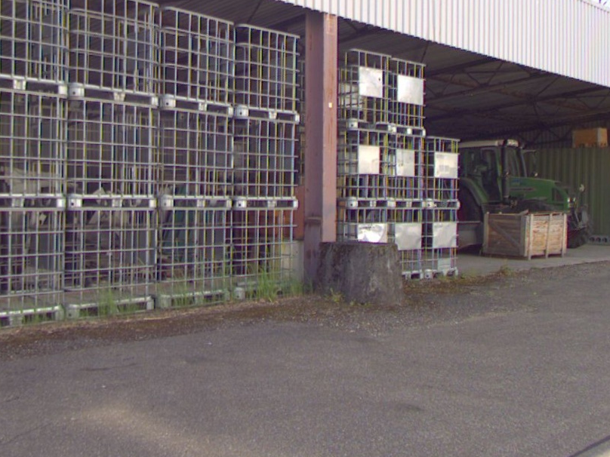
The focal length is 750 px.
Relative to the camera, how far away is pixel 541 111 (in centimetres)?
3258

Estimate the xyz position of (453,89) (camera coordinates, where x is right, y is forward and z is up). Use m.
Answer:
(5.01, 27.14, 4.69)

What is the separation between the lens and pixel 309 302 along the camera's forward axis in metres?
9.73

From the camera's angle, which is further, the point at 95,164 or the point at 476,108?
the point at 476,108

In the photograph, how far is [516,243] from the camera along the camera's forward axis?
17.7 m

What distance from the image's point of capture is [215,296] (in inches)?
360

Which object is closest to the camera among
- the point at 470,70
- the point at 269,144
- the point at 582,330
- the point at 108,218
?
the point at 582,330

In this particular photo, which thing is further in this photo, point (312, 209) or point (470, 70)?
point (470, 70)

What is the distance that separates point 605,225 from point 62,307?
20397mm

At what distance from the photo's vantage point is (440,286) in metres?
11.8

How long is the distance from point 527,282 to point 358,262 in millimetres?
4226

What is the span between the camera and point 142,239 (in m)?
8.77

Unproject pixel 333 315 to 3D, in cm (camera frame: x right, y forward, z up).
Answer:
(29, 891, -97)

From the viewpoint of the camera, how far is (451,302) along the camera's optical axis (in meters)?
10.4

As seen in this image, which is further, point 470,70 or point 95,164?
point 470,70

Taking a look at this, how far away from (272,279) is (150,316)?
2.14 meters

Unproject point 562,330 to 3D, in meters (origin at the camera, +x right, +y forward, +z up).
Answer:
(2.65, 8.57, -1.03)

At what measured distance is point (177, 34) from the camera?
856cm

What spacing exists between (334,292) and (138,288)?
2.65 m

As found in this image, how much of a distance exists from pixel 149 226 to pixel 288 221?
2.65 metres

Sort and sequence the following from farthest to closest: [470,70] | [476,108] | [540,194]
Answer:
[476,108] → [470,70] → [540,194]

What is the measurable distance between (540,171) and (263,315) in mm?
16001

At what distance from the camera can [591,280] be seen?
13591 millimetres
